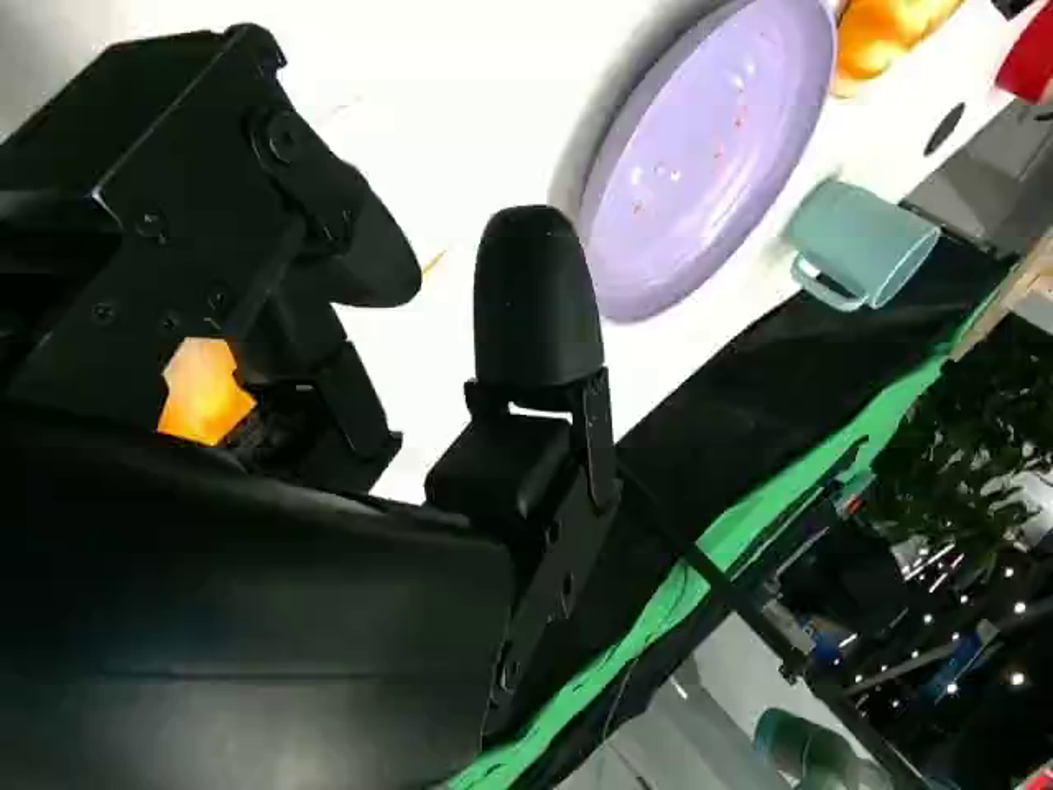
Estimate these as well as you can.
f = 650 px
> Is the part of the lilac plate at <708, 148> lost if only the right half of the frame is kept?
no
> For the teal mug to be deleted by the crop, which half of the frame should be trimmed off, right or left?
right
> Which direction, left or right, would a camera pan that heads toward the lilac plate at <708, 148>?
right
